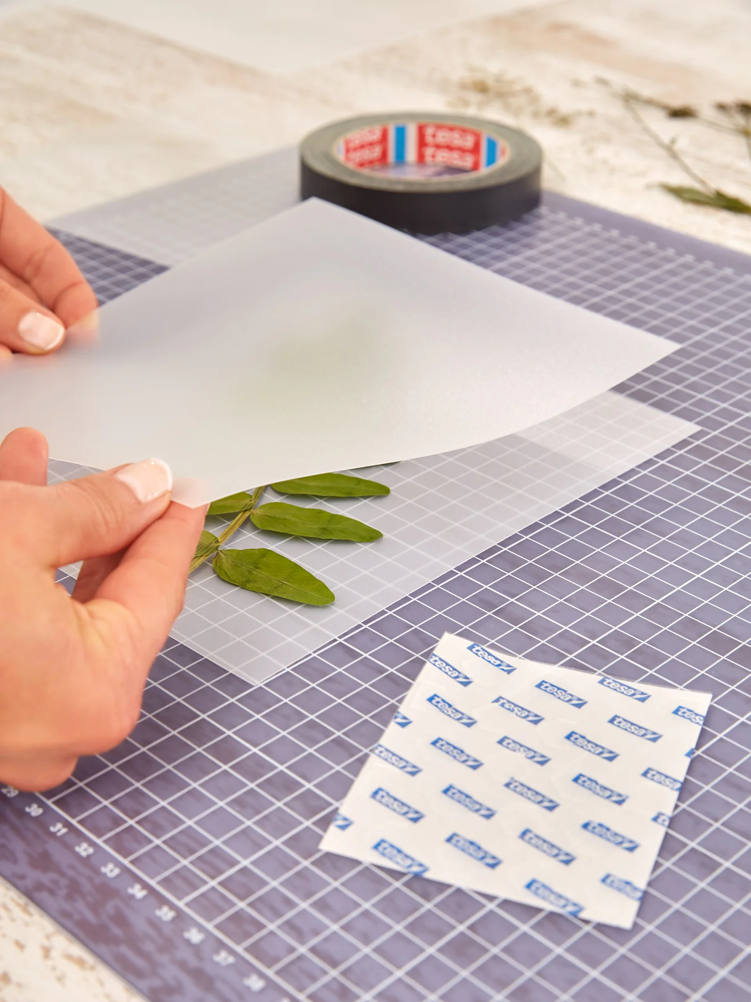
### Let me know the depth of the dried plant sprig at (286, 523).
approx. 0.530 m

### How big is the green leaf at (312, 523) along its longest side?
approx. 0.039 m

### Longest visible extent of the black tape roll at (422, 170)?
approx. 0.099 m

### I'm wondering how far the green leaf at (312, 523) is from the black tape roll at (422, 170).
approx. 0.305 m

### Say the depth of the green leaf at (312, 523).
approx. 0.529 m

